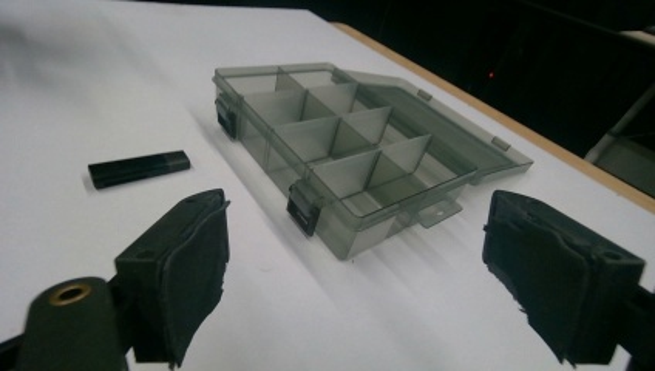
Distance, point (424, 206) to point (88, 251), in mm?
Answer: Approx. 197 millimetres
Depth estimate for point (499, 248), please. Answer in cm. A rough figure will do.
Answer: Approx. 9 centimetres
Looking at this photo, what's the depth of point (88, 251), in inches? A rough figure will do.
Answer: Approx. 7 inches
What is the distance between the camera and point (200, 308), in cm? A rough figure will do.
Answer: Approx. 8 centimetres
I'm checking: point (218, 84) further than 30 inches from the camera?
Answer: No
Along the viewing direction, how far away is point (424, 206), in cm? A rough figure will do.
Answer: Approx. 22 centimetres
